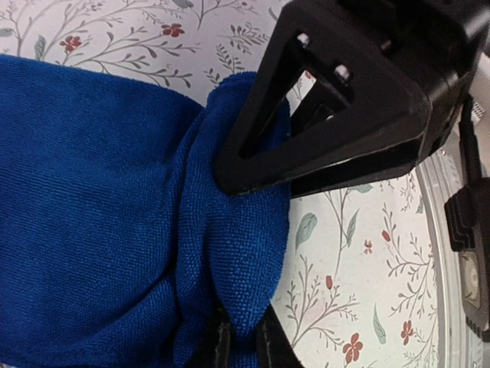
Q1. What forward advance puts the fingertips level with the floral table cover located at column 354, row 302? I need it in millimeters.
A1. Around 32 mm

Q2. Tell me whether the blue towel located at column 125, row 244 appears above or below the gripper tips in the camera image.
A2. Above

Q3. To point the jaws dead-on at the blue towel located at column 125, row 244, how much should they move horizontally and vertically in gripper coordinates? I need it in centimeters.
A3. Left by 4.8 cm, up by 2.3 cm

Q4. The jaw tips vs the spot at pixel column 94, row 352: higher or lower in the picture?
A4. Higher

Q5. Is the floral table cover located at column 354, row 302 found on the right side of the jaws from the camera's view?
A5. Yes

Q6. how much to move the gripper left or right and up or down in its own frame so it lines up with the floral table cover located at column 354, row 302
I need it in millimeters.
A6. Right by 69 mm, down by 42 mm

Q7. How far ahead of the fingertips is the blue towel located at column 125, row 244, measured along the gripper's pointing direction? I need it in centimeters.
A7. Around 1.2 cm

